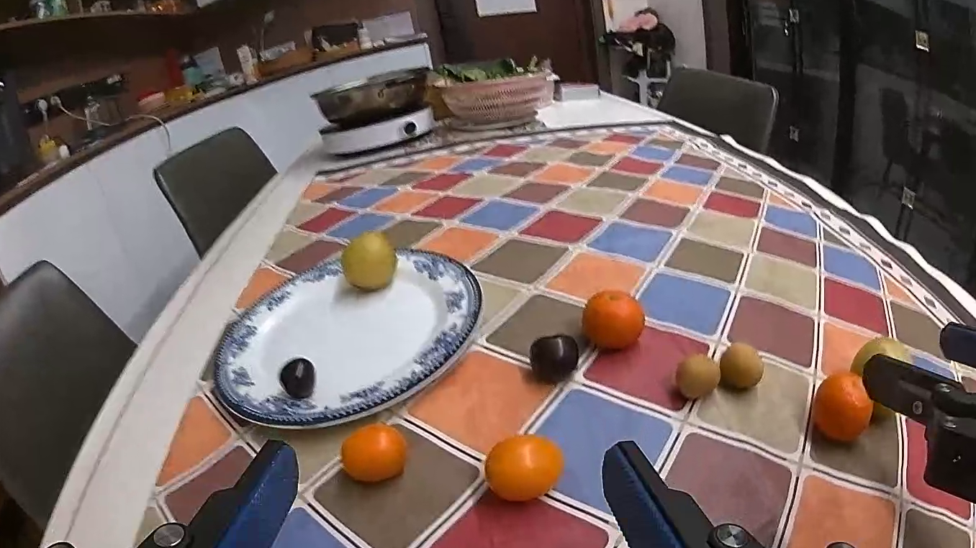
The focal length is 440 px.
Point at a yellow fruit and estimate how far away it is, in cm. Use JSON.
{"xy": [368, 259], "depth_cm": 35.7}
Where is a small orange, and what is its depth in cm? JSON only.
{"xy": [612, 314], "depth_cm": 25.9}
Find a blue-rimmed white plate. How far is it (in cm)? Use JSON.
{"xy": [384, 343], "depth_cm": 31.9}
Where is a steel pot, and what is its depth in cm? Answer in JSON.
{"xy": [392, 93], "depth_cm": 76.1}
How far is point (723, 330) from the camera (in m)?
0.266
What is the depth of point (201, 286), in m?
0.478
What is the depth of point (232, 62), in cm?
179.9
